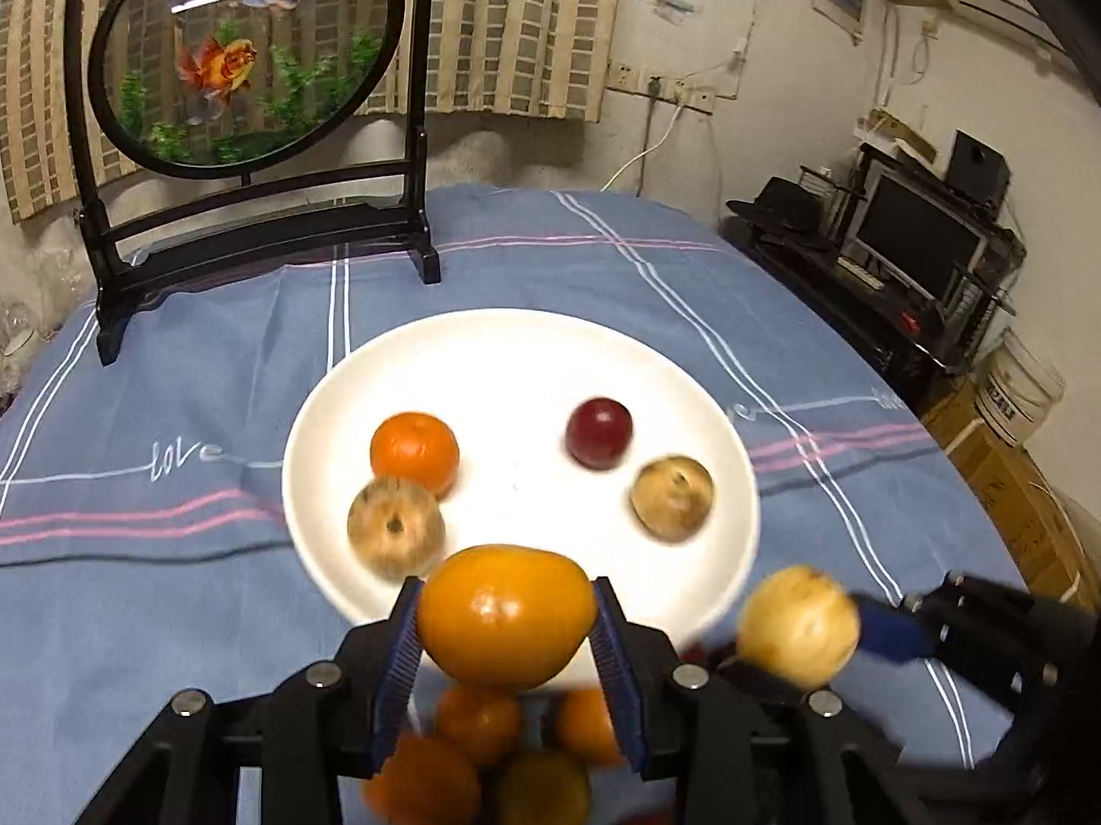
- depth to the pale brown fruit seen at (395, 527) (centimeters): 20
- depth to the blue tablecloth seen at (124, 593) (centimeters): 18
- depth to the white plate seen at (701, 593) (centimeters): 20
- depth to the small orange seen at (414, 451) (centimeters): 22
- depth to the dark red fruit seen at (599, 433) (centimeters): 25
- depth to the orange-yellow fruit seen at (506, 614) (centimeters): 9
